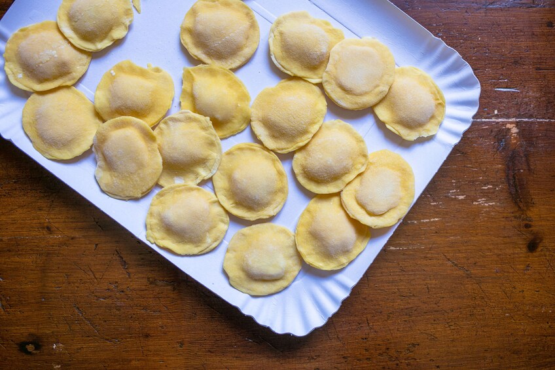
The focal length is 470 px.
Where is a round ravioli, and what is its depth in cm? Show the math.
Location: (43, 58)
Edges: (4, 52), (88, 64)
Size in pixels = √((88 − 4)² + (64 − 52)²) = 85 px
Actual size ≈ 6.3 cm
Depth = focal length × actual size / size in pixels = 470 × 6.3 / 85 = 34.8 cm
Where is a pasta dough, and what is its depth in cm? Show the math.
Location: (186, 220)
Edges: (147, 213), (227, 226)
Size in pixels = √((227 − 147)² + (226 − 213)²) = 81 px
Actual size ≈ 6.1 cm
Depth = focal length × actual size / size in pixels = 470 × 6.1 / 81 = 35.4 cm
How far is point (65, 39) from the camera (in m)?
0.348
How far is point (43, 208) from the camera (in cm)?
36.6
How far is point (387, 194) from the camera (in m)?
0.348
